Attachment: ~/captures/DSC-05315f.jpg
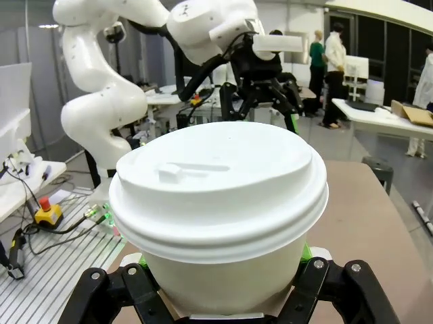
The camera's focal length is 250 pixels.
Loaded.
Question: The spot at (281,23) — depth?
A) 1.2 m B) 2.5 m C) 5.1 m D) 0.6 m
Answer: C

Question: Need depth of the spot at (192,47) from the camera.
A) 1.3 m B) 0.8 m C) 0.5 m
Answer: C

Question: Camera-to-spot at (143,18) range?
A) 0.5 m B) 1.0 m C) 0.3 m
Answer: A

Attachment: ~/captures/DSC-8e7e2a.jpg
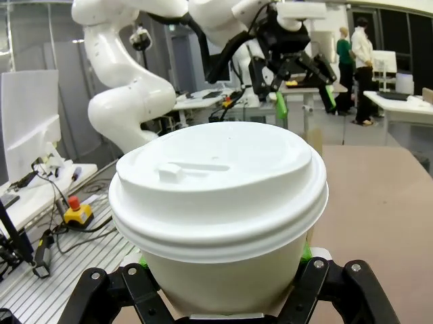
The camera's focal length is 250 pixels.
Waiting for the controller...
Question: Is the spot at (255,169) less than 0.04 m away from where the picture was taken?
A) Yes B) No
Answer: B

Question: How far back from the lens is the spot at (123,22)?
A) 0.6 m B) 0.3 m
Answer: A

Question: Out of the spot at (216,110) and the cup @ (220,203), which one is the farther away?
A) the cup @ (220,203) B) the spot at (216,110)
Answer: B

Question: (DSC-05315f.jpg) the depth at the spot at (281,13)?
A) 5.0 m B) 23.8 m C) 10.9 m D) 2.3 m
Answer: A

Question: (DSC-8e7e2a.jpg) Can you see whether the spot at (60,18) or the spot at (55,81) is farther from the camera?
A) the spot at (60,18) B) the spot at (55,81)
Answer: A

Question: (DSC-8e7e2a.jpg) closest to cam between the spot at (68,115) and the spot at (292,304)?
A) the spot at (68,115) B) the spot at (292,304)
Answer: B

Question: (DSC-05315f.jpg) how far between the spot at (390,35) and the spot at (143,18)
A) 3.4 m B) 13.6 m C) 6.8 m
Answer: C

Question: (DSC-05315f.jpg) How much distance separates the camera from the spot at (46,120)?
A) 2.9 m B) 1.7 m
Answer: A

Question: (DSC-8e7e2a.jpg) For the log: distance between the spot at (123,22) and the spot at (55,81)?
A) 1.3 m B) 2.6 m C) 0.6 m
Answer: C

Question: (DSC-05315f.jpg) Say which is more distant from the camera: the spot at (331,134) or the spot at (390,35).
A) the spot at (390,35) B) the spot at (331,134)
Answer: A

